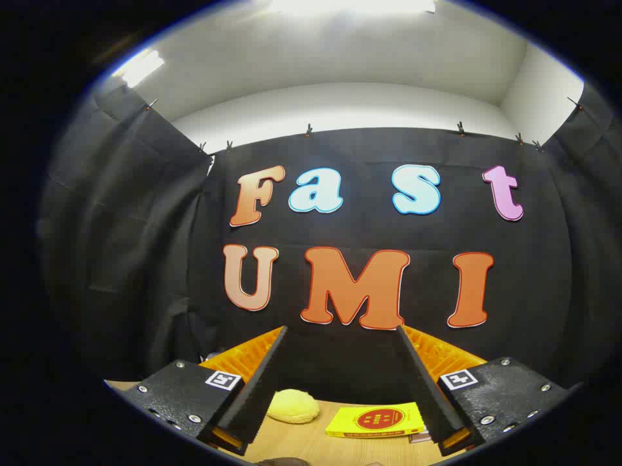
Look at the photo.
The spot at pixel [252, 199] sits 1.028 metres from the camera.
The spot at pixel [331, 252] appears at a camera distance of 0.770 metres.
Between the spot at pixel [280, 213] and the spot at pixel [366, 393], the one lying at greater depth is the spot at pixel [280, 213].
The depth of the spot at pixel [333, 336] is 0.675 metres.
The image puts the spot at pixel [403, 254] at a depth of 0.669 metres.
